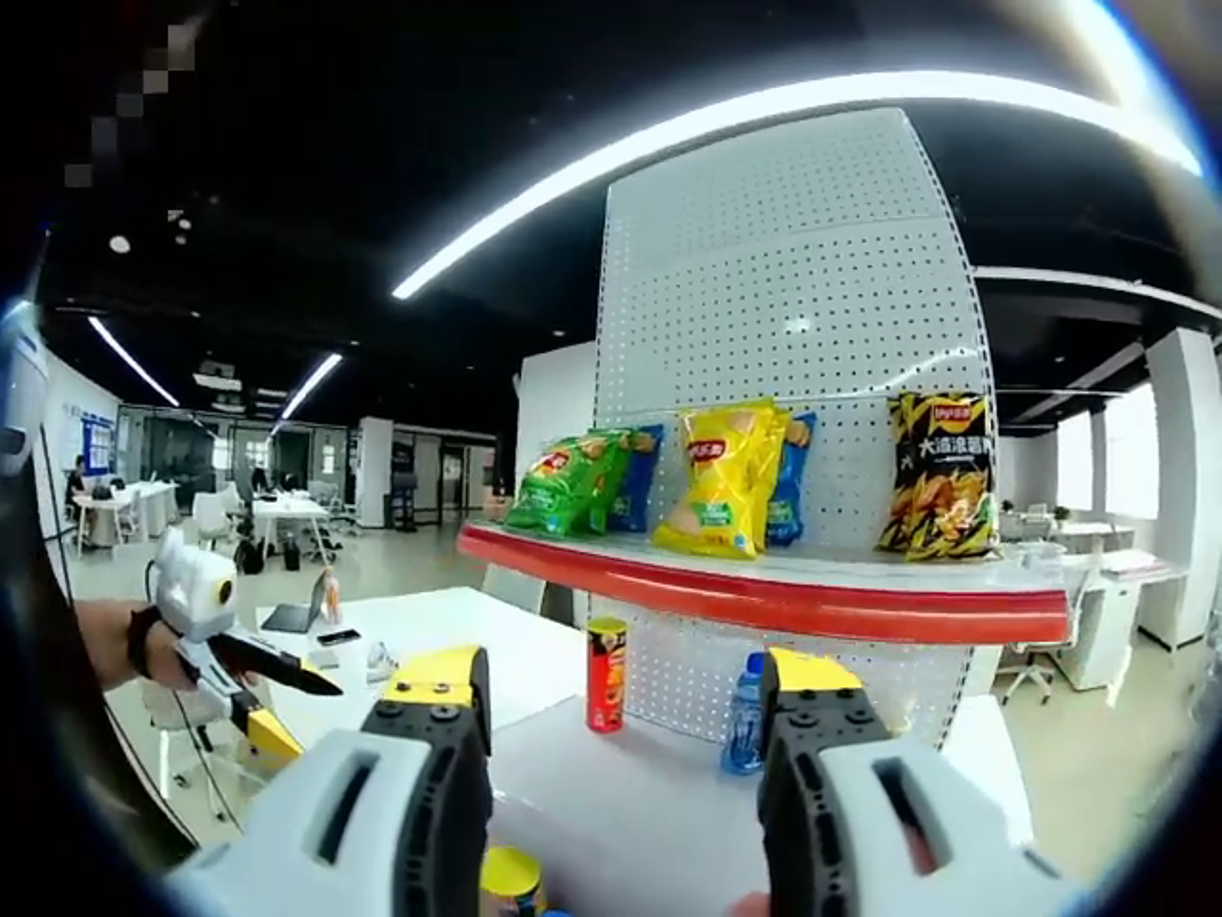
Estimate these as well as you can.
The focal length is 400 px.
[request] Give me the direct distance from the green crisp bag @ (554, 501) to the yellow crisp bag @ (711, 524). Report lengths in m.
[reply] Straight line: 0.213 meters.
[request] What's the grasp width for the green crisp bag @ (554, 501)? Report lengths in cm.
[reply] My estimate is 9.6 centimeters.
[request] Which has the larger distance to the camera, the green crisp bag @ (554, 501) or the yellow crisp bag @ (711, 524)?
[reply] The green crisp bag is further.
